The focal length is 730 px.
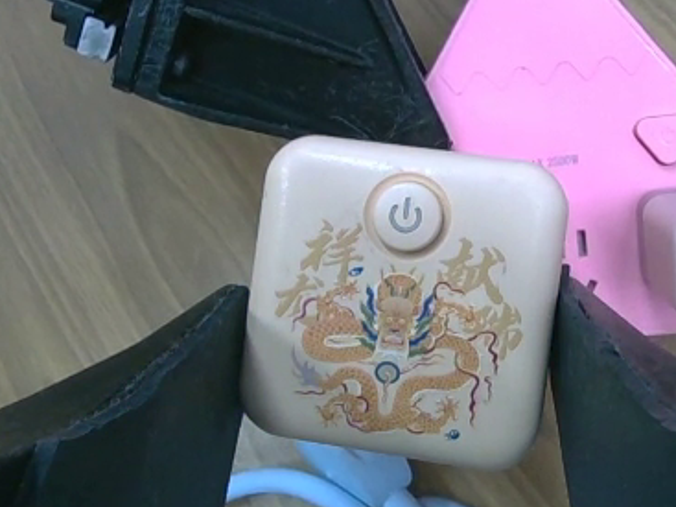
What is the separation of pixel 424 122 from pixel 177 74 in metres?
0.063

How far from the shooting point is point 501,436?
128 millimetres

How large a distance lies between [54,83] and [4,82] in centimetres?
2.3

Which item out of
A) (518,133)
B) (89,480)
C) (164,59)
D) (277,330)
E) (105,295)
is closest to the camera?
(89,480)

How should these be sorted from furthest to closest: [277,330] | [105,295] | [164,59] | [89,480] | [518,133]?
[105,295]
[518,133]
[164,59]
[277,330]
[89,480]

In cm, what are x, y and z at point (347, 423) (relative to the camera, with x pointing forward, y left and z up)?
(13.2, -0.2, -3.0)

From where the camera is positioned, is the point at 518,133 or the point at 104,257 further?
the point at 104,257

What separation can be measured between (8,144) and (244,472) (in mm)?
170

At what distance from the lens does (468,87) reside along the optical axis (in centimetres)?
19.7

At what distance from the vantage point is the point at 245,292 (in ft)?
0.484

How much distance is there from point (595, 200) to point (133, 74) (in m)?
0.122

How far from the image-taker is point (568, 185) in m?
0.195

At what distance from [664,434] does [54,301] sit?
249 mm

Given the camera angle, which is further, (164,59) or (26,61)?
(26,61)

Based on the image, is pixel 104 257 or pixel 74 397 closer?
pixel 74 397

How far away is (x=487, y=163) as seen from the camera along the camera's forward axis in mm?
127

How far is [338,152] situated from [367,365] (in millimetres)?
39

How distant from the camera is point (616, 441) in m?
0.094

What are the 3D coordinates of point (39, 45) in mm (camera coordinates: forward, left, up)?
(314, 124, 87)

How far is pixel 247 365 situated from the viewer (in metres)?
0.136

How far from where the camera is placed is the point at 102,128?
0.296 metres

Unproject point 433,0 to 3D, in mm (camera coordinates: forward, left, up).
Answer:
(271, -37, 97)

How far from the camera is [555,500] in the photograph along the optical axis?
0.219m
